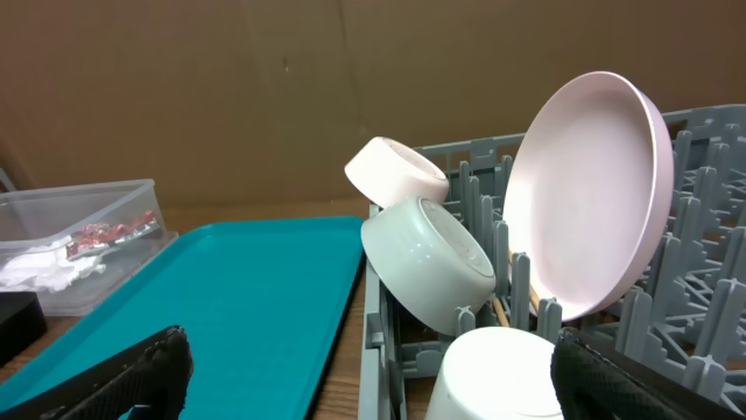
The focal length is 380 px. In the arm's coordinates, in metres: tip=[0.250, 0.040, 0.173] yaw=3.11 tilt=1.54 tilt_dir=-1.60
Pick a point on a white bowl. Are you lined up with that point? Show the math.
White bowl: at (428, 260)
Where the gripper would land if it went straight down: below the image
Gap right in the image: about 0.028 m
Gap up in the image: about 0.144 m
Image right, in the arm's axes = (cos(yaw), sin(yaw)) = (cos(3.11), sin(3.11)) = (-1.000, 0.032)
Image up, in the arm's axes = (-sin(yaw), cos(yaw)) = (-0.032, -1.000)
Move = gap right * image right + gap up * image up = 0.028 * (-1.000, 0.032) + 0.144 * (-0.032, -1.000) = (-0.033, -0.143) m
Goal = tip + move = (0.250, 0.040) + (-0.033, -0.143) = (0.217, -0.103) m
Length of the move = sqrt((-0.033)^2 + (-0.143)^2) = 0.147 m
Lined up (within 0.02 m)? 0.147 >= 0.02, so no
